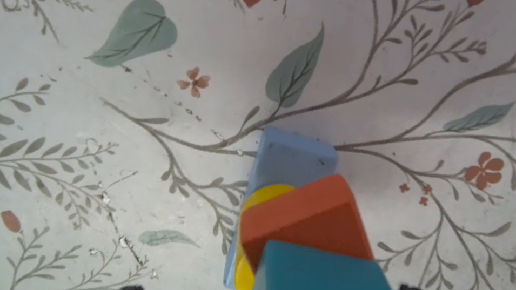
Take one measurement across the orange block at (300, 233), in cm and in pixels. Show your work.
True size ≈ 2.9 cm
Edges: (243, 252), (360, 215)
Size in the image = √((360 - 243)² + (252 - 215)²) = 123 px
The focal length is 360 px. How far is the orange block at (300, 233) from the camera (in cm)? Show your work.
Depth = focal length × true size / size in the image = 360 × 2.9 / 123 = 8.5 cm
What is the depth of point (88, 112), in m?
0.139
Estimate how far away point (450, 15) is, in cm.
13.8
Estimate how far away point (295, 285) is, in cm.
7.3
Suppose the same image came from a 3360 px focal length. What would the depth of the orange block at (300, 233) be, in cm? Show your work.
Depth = focal length × true size / size in the image = 3360 × 2.9 / 123 = 79.2 cm
